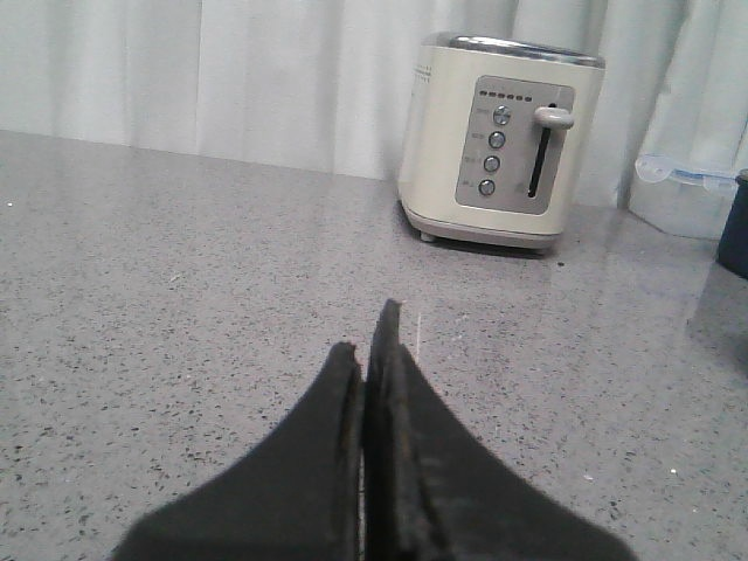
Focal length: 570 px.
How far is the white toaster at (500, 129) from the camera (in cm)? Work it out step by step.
True size ≈ 16.6 cm
Edge pixels: (483, 241), (514, 42)
Size in the image = √((514 - 483)² + (241 - 42)²) = 201 px
Distance from the camera = focal length · true size / size in the image = 570 · 16.6 / 201 = 47.1 cm
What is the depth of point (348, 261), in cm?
46.4
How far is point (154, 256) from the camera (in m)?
0.425
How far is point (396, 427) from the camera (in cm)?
8.1
